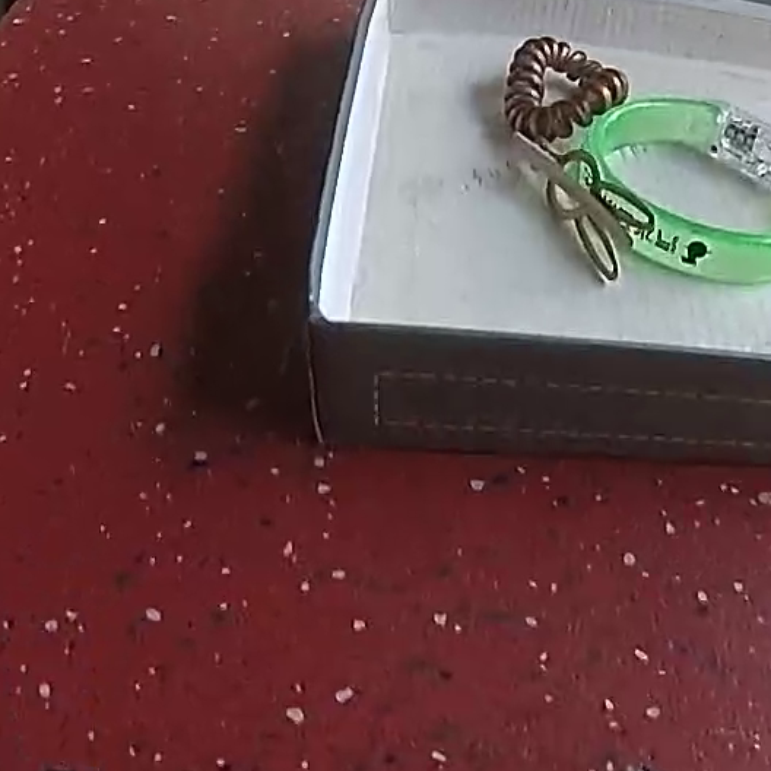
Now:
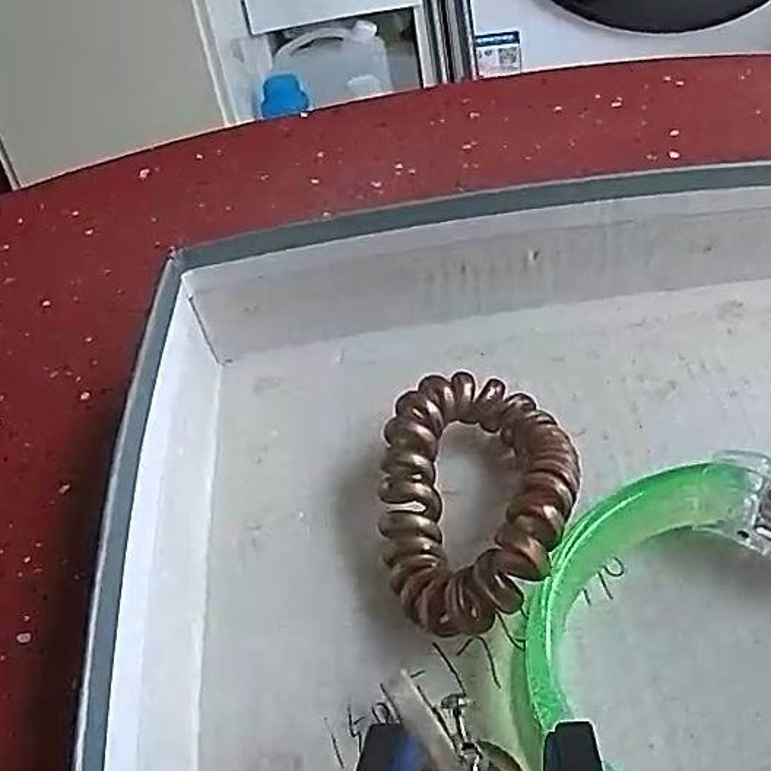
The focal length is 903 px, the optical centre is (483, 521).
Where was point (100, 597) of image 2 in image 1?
[354, 59]
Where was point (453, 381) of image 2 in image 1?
[557, 44]
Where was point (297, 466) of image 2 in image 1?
[445, 81]
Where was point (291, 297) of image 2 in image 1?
out of view
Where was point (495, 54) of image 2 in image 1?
out of view
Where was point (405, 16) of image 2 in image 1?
out of view
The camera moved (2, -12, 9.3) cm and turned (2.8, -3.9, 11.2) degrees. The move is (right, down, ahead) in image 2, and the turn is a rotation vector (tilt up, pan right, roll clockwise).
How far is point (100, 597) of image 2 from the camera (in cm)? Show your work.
In image 1: (354, 59)
Lens distortion: too large to triangulate
Depth by eye ≈ 13.7 cm
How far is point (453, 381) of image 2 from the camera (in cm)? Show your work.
In image 1: (557, 44)
Lens distortion: too large to triangulate
Depth by eye ≈ 18.2 cm
